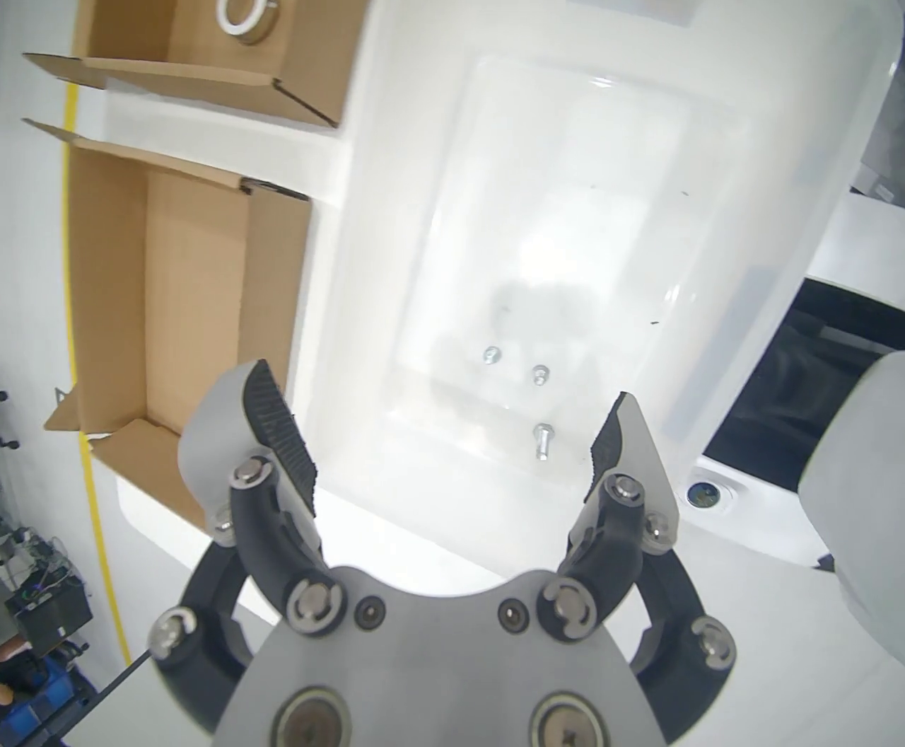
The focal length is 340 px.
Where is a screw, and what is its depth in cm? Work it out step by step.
Position in the image: (545, 431)
Edge pixels: (544, 423), (544, 460)
Size in pixels = 460 - 423 = 37 px
True size: about 2.7 cm
Depth = focal length * true size / size in pixels = 340 * 2.7 / 37 = 24.8 cm
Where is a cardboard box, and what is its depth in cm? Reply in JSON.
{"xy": [187, 257], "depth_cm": 32.5}
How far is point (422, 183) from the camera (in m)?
0.242
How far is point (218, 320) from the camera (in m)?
0.332
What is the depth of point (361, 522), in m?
0.343
